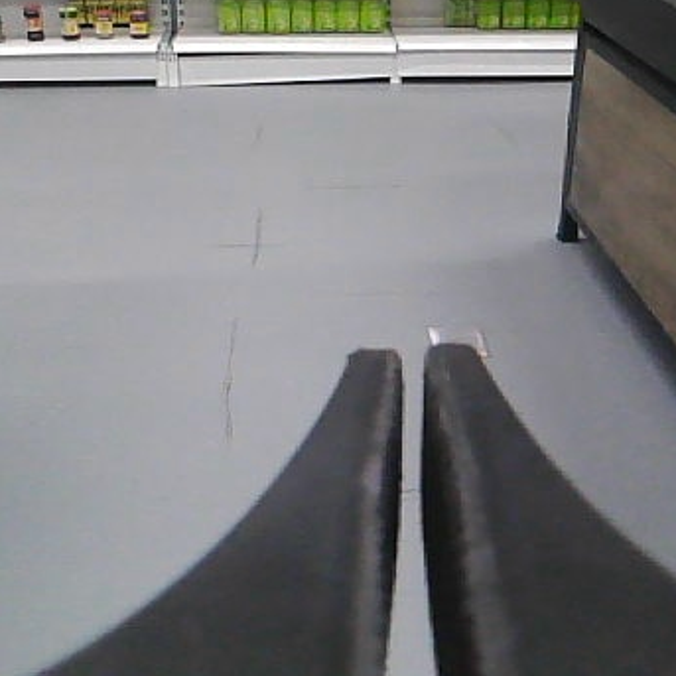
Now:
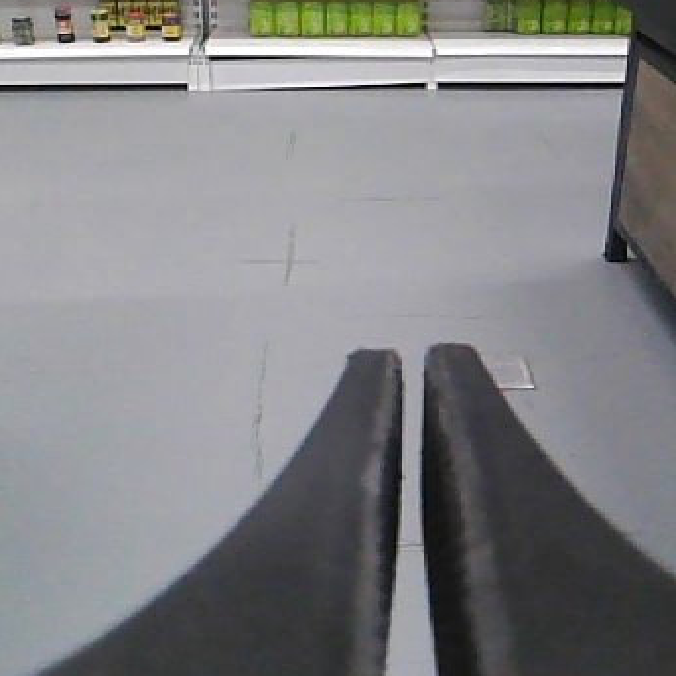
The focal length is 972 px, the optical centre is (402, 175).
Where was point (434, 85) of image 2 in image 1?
[398, 79]
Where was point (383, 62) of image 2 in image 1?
[348, 57]
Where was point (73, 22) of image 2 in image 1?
[43, 20]
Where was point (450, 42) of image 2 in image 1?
[413, 37]
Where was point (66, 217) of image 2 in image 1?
[38, 207]
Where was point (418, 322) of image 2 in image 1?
[383, 300]
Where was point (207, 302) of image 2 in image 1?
[178, 284]
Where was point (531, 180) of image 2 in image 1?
[490, 168]
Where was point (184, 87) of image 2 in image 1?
[153, 83]
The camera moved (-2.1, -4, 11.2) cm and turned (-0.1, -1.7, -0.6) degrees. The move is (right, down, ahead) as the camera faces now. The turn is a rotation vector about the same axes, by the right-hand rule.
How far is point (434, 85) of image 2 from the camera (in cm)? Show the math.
Same point in image 1: (398, 79)
Lens distortion: small
Without the rotation = (398, 79) rotated by (0.1, 1.7, 0.6) degrees = (428, 77)
Shift in y = 77 - 85 = -8 px, too small to triangulate
Depth ~ 391.3 cm
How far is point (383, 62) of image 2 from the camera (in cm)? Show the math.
Same point in image 1: (348, 57)
Lens distortion: small
Without the rotation = (348, 57) rotated by (0.1, 1.7, 0.6) degrees = (378, 55)
Shift in y = 55 - 62 = -7 px, too small to triangulate
Depth ~ 386.5 cm
